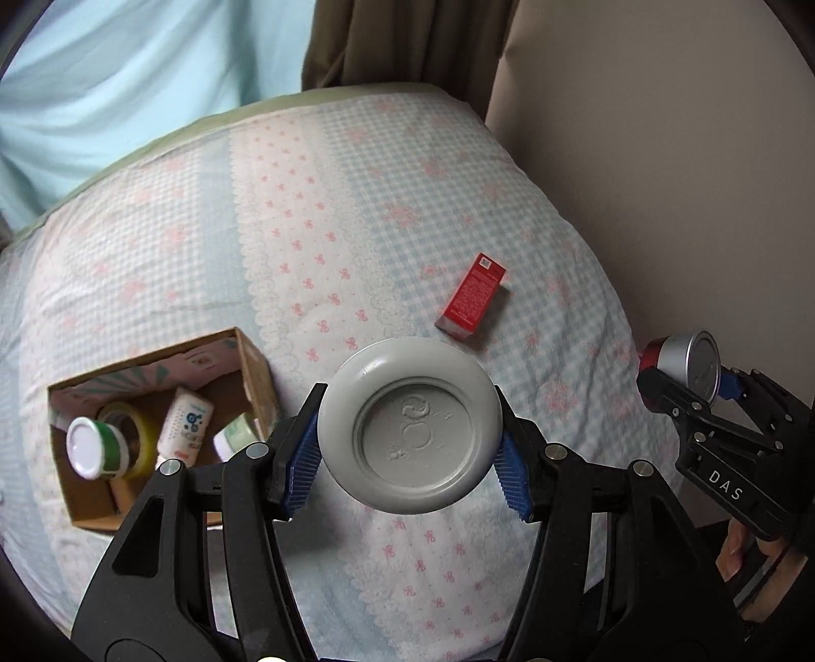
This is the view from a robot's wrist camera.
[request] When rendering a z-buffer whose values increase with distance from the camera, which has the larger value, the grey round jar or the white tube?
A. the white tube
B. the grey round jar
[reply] A. the white tube
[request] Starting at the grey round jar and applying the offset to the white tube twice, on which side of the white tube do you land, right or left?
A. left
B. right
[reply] A. left
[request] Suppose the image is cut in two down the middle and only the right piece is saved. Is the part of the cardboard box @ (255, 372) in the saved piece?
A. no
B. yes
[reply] A. no
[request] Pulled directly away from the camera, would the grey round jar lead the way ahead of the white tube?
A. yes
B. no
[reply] B. no
